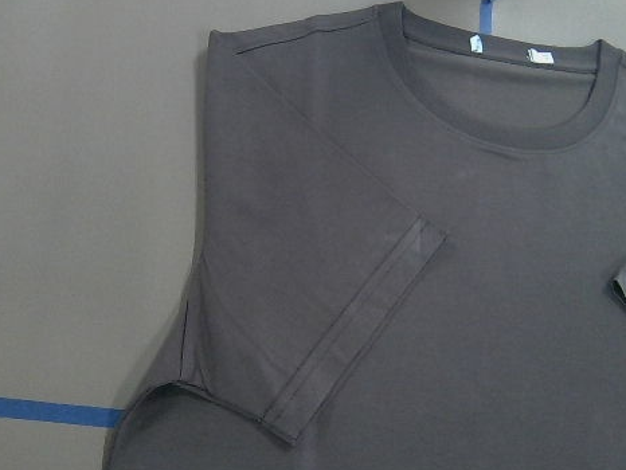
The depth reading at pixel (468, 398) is 39 cm.
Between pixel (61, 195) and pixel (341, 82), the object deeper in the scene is pixel (341, 82).
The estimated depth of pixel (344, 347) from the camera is 38 cm.
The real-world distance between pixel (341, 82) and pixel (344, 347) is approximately 19 cm.
